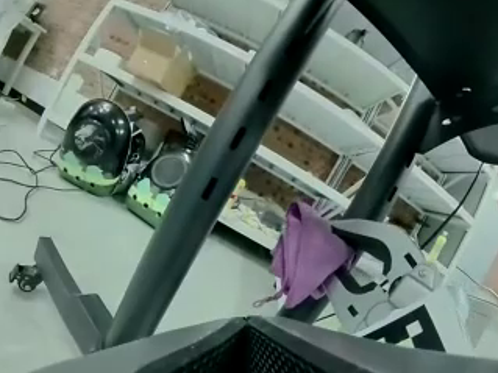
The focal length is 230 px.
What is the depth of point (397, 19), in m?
0.174
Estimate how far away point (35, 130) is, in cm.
130.2
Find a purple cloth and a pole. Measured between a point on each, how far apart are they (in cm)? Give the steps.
Purple cloth: pixel (308, 253), depth ≈ 21.3 cm
Pole: pixel (225, 153), depth ≈ 19.9 cm
Difference in the image plane ≈ 11.8 cm
Depth difference = 21.3 - 19.9 = 1.4 cm
Distance = √(difference in the image plane² + depth difference²) = √(11.8² + 1.4²) = 11.9 cm
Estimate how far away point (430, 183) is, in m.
1.292
